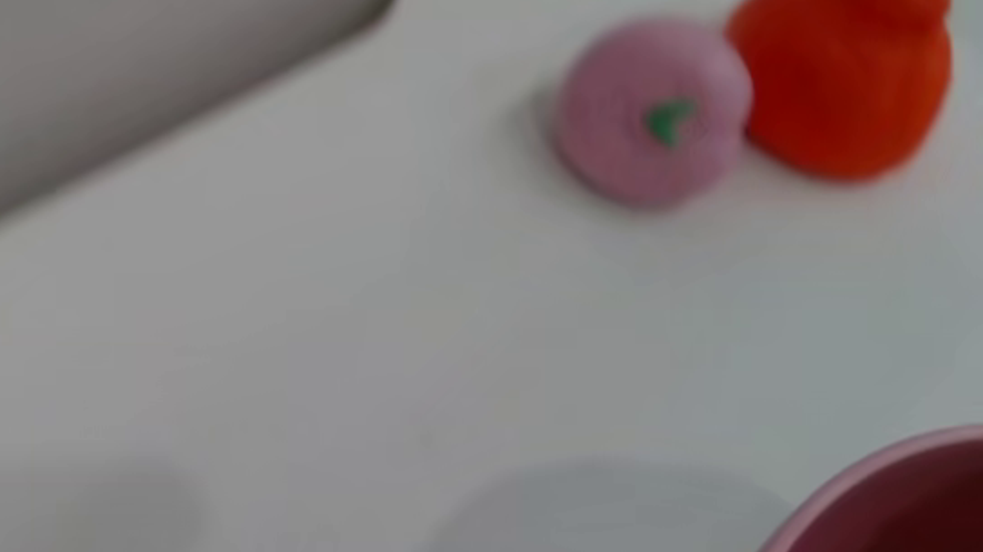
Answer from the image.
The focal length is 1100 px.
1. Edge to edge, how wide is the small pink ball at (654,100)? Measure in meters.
Around 0.061 meters across.
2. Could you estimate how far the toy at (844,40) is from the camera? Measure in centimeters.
Roughly 38.3 centimeters from the viewpoint.
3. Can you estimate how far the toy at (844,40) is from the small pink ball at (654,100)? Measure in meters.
About 0.078 meters apart.
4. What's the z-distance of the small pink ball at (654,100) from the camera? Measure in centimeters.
Approximately 36.1 centimeters.
